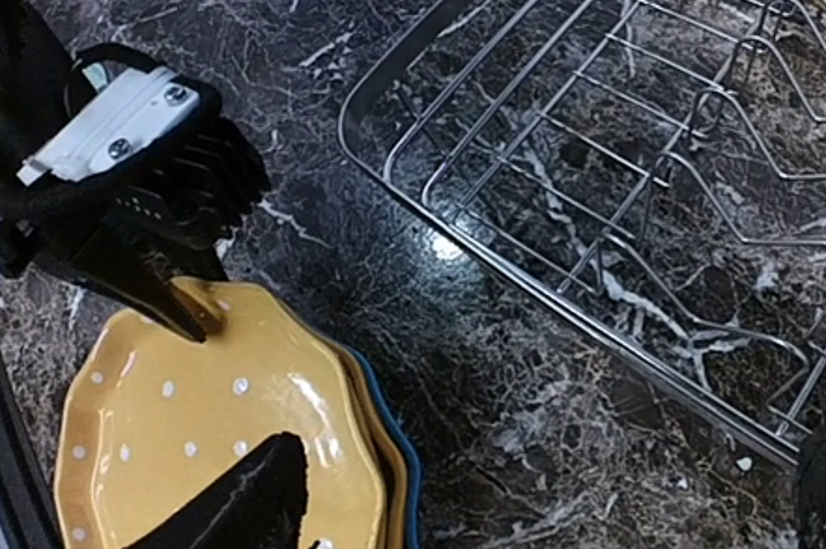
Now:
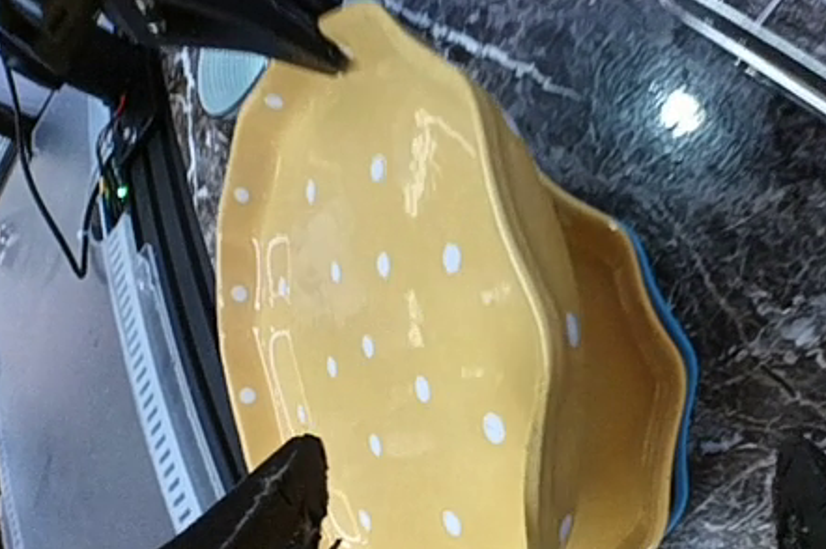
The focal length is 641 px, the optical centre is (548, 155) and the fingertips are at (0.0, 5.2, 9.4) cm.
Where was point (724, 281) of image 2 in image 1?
[443, 400]
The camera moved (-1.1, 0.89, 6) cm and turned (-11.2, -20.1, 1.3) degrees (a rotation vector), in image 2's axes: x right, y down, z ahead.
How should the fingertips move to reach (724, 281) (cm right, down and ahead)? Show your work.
Match in image 1: (443, 400)
Lens distortion: too large to triangulate
Depth ≈ 22.9 cm
Right of the camera ≈ 6.5 cm
Down from the camera ≈ 4.7 cm
Offset = (right, down, depth) − fingertips = (6.5, 4.7, 22.9) − (0.0, 5.2, 9.4) = (6.5, -0.5, 13.5) cm
Between the fingers? no
